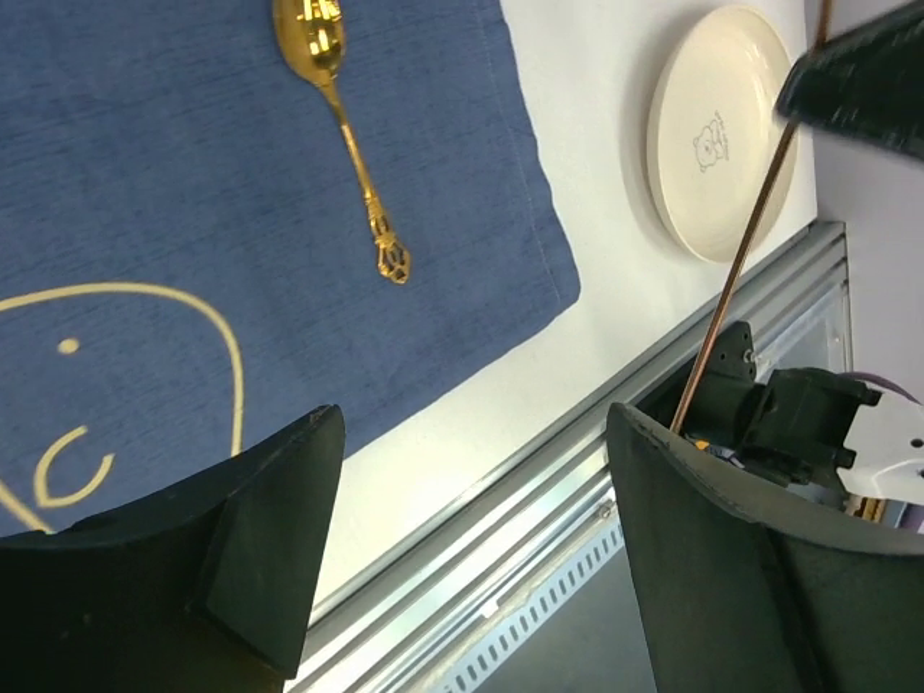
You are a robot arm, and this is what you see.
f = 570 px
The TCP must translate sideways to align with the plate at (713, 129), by 20 cm to the right.
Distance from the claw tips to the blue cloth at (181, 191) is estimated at 19 cm.
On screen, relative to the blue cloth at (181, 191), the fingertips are lower.
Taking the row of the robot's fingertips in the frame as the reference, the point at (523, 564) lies below it.
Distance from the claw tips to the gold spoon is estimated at 22 cm.
